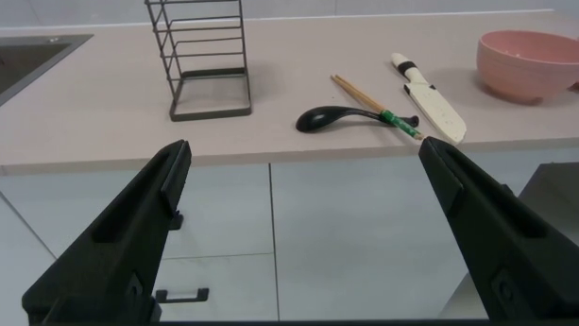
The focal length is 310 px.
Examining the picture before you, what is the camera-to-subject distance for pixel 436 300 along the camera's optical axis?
69.4 cm

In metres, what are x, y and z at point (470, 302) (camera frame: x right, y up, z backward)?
(0.513, -0.396, -0.871)

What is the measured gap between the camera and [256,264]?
0.55 metres

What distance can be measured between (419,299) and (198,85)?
25.05 inches

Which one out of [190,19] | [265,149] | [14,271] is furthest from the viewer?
[190,19]

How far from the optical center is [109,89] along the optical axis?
0.52m

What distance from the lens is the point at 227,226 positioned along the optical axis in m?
0.48

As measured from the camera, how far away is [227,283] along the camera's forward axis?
58.5 centimetres

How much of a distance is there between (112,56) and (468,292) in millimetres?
1109

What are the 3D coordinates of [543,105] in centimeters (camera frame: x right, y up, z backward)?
(37.8, 8.6, -46.5)

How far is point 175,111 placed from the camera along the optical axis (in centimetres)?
45.2

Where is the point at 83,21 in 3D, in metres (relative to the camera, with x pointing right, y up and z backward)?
(-0.543, 0.373, -0.812)

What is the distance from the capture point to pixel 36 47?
2.346 ft

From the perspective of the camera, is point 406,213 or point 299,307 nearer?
point 406,213

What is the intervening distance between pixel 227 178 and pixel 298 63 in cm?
29.2

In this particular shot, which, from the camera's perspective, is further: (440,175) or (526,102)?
(526,102)

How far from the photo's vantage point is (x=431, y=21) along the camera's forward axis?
0.82 metres

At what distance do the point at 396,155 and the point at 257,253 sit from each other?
0.939 ft

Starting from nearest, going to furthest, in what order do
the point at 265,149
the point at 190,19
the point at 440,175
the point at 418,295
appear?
the point at 440,175 → the point at 265,149 → the point at 418,295 → the point at 190,19

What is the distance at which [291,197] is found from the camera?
0.44 meters

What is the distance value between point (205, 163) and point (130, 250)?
0.999ft

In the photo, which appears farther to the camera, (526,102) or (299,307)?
(299,307)

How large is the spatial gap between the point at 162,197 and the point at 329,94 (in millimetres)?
424
